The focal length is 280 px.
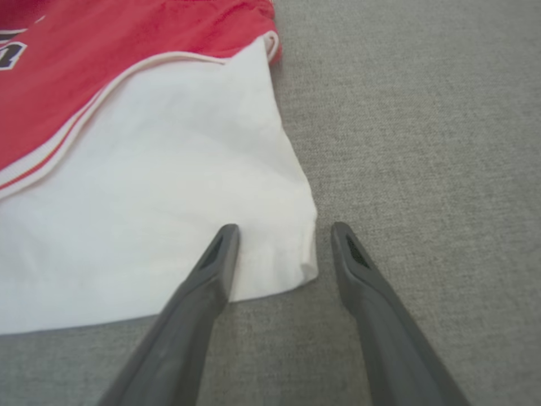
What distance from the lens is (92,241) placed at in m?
0.113

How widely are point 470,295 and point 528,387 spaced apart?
0.030 m

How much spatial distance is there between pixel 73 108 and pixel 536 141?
207 millimetres

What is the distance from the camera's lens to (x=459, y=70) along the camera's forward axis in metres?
0.134

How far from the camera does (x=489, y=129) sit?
112 millimetres

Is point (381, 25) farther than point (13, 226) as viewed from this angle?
Yes

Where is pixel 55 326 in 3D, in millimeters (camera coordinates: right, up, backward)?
(-77, -44, -101)

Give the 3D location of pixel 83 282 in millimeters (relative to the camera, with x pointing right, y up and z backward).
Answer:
(-70, -30, -107)

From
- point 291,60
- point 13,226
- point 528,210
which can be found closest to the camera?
point 528,210

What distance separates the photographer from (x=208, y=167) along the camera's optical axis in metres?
0.120

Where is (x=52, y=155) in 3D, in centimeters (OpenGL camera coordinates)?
(-9.6, 2.1, -13.1)

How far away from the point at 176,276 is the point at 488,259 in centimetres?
11.1

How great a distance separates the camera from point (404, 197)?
0.337ft

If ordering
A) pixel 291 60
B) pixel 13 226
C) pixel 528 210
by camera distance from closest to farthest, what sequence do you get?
1. pixel 528 210
2. pixel 13 226
3. pixel 291 60

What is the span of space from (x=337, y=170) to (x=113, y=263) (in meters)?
0.095

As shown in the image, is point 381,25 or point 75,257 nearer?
point 75,257

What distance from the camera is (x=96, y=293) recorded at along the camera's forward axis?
104 millimetres

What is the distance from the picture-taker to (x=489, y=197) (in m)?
0.097

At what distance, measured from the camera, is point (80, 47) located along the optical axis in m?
0.164

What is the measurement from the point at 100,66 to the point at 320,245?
5.74 inches

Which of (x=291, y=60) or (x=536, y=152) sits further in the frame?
(x=291, y=60)

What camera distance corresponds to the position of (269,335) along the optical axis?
8.8 cm

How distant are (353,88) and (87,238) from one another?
0.134 metres
